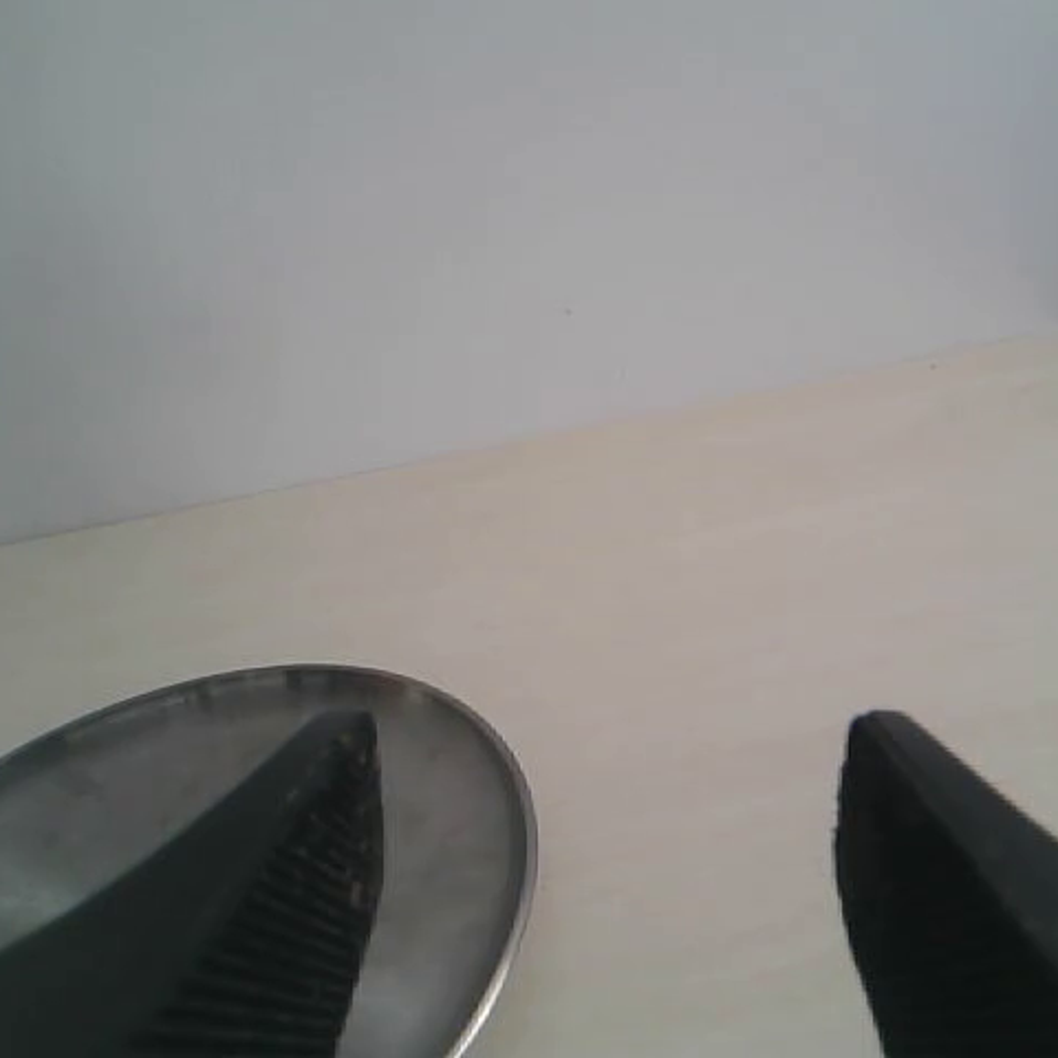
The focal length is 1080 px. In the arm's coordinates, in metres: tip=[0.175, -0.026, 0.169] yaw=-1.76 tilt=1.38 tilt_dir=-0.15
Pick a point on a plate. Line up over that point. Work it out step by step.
Plate: at (483, 776)
Going straight down, the gripper lands: below the image
Gap right in the image ~ -0.078 m
Gap up in the image ~ 0.212 m
Image right, in the arm's axes = (cos(yaw), sin(yaw)) = (cos(-1.76), sin(-1.76)) = (-0.188, -0.982)
Image up, in the arm's axes = (-sin(yaw), cos(yaw)) = (0.982, -0.188)
Move = gap right * image right + gap up * image up = -0.078 * (-0.188, -0.982) + 0.212 * (0.982, -0.188) = (0.223, 0.037) m
Goal = tip + move = (0.175, -0.026) + (0.223, 0.037) = (0.398, 0.011) m
Length of the move = sqrt(0.223**2 + 0.037**2) = 0.226 m
Lined up before the move (within 0.02 m)? 0.226 >= 0.02, so no
